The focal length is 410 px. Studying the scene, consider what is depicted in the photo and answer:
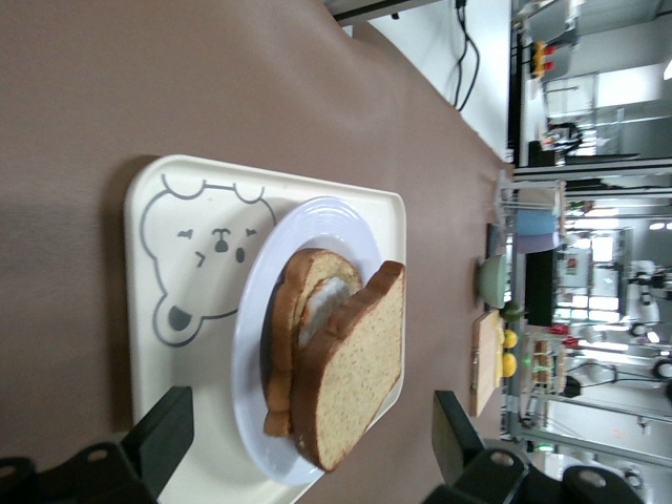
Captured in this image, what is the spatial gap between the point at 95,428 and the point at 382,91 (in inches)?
17.19

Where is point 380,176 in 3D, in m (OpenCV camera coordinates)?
(0.050, -0.096, 0.491)

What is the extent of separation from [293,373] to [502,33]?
1.346 meters

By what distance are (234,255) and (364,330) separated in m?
0.104

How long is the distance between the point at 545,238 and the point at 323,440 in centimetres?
111.4

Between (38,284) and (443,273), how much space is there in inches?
25.61

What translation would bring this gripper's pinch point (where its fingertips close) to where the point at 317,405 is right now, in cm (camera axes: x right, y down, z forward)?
(-0.2, 2.6, 7.6)

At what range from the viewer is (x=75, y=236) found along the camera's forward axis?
19.3 cm

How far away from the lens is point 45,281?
7.19 inches

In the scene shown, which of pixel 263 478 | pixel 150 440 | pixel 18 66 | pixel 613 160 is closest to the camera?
pixel 150 440

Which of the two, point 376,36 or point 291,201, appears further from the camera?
point 376,36

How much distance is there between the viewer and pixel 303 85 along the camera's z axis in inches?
13.72

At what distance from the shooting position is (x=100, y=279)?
0.670 feet

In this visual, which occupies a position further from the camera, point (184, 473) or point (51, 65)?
point (184, 473)

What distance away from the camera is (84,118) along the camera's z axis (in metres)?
0.195

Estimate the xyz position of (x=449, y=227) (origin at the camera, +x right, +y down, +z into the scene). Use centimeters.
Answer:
(20.9, -5.5, 77.0)

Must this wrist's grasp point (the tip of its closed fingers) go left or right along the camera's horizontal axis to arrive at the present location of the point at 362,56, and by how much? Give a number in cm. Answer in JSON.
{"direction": "right", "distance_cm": 3.6}

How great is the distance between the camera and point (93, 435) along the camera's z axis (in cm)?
20.4

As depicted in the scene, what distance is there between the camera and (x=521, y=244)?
3.992 ft

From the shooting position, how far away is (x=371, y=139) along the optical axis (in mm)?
465

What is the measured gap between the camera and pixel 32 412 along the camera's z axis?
18.0cm

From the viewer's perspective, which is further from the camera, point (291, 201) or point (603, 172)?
point (603, 172)

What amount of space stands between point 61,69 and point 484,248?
1.035 m

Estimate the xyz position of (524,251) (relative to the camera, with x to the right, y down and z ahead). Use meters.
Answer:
(0.562, -0.015, 1.231)

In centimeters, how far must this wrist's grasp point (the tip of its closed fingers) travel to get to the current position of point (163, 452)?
5.9

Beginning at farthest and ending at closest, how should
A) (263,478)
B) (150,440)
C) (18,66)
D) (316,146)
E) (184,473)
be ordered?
(316,146)
(263,478)
(184,473)
(18,66)
(150,440)

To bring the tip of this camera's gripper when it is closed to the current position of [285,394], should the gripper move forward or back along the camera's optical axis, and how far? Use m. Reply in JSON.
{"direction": "forward", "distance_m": 0.095}
